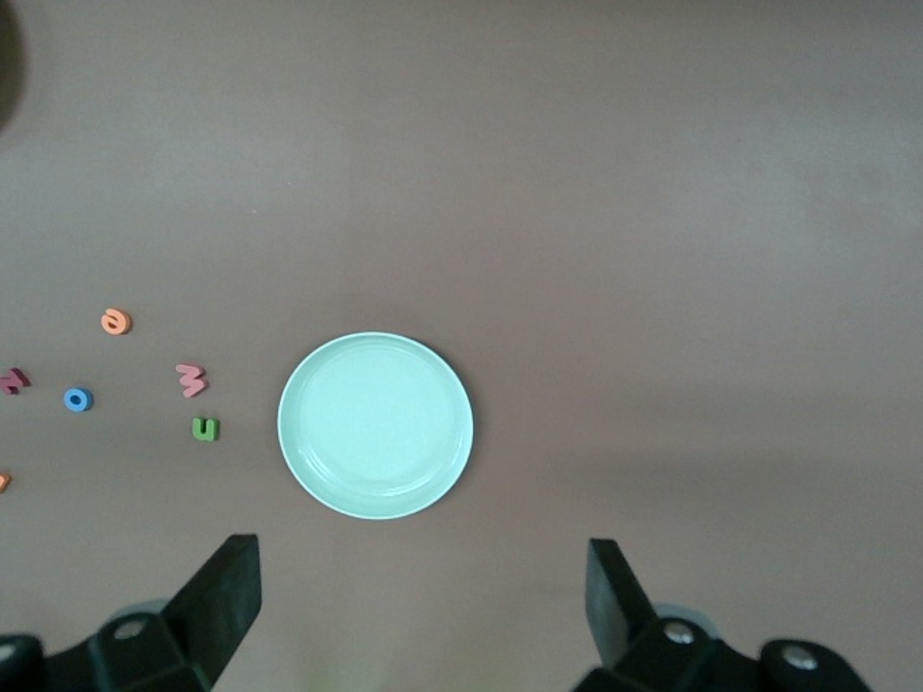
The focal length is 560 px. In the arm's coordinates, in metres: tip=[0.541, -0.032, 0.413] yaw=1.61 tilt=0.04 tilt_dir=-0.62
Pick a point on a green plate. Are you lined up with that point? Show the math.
Green plate: pixel (377, 424)
Going straight down, the gripper lands at: (460, 346)
Gap right in the picture ≈ -0.089 m
Gap up in the picture ≈ -0.082 m
Picture right, in the arm's axes = (cos(yaw), sin(yaw)) = (cos(1.61), sin(1.61)) = (-0.039, 0.999)
Picture up, in the arm's axes = (-sin(yaw), cos(yaw)) = (-0.999, -0.039)
Move = gap right × picture right + gap up × picture up = -0.089 × (-0.039, 0.999) + (-0.082) × (-0.999, -0.039) = (0.085, -0.086) m
Target = tip + move = (0.541, -0.032) + (0.085, -0.086) = (0.626, -0.118) m
Length of the move = √(0.085² + (-0.086)²) = 0.121 m
Lined up (within 0.02 m)? 0.121 ≥ 0.02, so no
